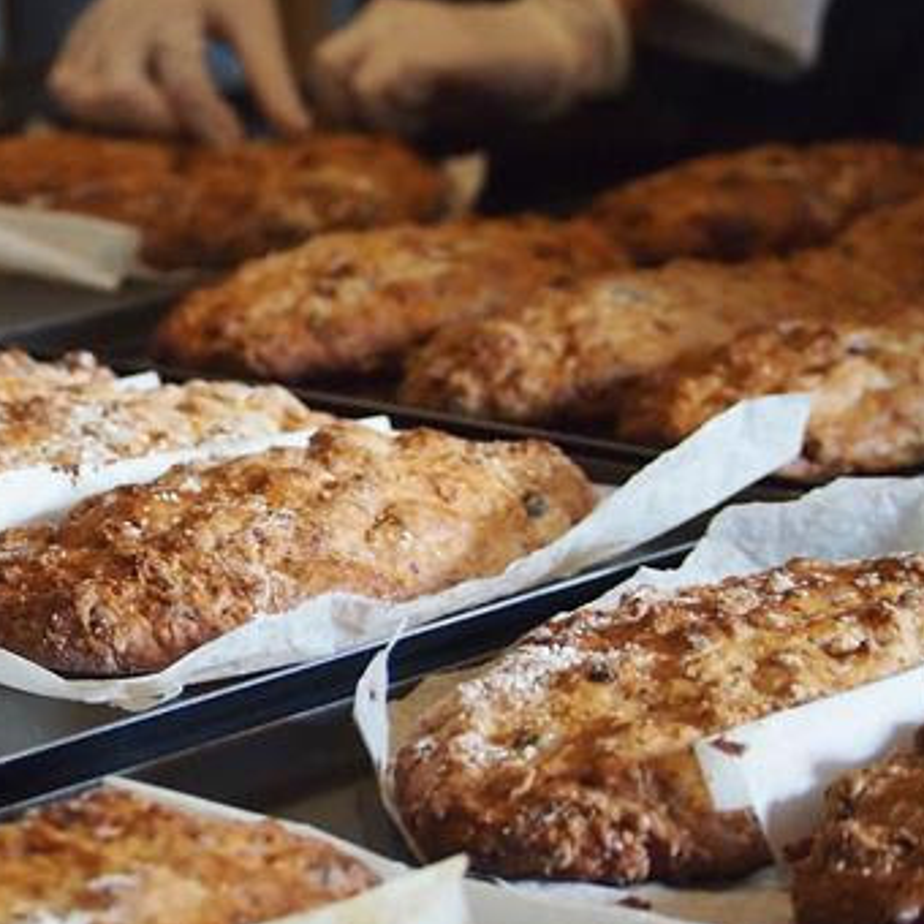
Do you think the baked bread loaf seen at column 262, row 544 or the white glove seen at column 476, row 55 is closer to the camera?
the baked bread loaf
